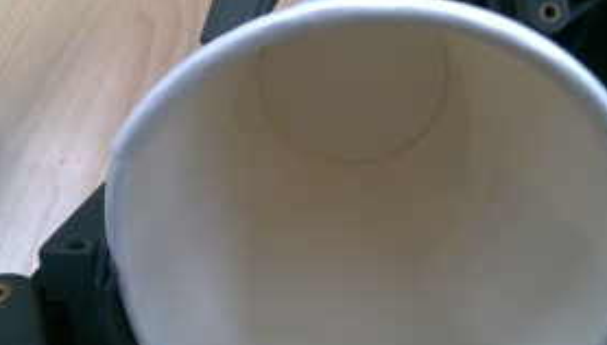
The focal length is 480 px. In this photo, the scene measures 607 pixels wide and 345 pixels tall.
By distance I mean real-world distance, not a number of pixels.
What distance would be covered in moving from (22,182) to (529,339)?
0.675 ft

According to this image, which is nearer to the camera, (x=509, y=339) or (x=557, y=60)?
(x=557, y=60)

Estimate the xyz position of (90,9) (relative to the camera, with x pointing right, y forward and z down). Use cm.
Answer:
(-12.5, 27.4, -9.5)

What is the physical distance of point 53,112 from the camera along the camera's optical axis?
227mm

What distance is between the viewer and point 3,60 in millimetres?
234

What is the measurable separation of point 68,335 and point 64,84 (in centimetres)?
21.0

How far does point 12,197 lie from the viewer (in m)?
0.196

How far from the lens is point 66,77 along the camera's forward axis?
0.791ft

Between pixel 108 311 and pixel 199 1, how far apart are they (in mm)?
286

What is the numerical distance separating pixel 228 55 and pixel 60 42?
0.795 ft

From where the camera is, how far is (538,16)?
11.6 centimetres

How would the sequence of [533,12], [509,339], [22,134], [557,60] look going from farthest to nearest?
[22,134], [533,12], [509,339], [557,60]

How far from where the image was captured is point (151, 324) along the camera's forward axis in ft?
0.216

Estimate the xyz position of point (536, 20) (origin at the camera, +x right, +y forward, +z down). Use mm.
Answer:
(55, 116, -36)

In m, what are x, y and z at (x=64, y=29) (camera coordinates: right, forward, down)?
(-0.133, 0.259, -0.079)

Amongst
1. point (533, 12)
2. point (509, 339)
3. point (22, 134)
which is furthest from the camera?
point (22, 134)

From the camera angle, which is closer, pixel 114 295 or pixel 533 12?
pixel 114 295

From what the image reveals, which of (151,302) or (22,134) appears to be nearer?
(151,302)

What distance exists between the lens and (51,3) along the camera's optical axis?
26.6 cm

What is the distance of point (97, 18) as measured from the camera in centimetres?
27.2

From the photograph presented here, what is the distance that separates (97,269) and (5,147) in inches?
7.21

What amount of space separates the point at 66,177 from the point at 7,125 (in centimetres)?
3.9

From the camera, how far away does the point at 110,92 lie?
24.6 cm
